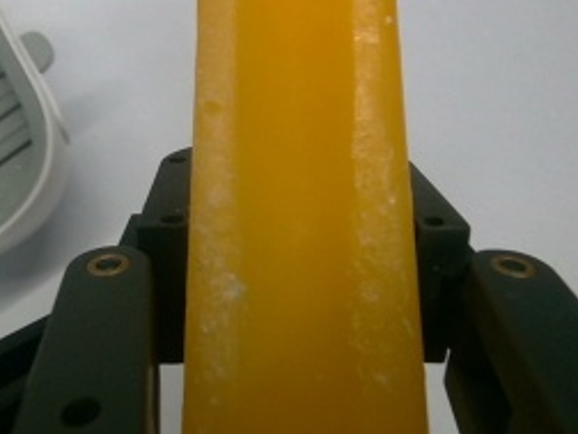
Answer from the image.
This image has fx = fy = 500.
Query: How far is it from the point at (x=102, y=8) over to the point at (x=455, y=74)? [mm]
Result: About 188 mm apart.
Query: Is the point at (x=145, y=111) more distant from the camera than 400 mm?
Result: No
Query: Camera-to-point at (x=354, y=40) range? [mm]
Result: About 80 mm.
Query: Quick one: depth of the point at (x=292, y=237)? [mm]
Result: About 74 mm from the camera.
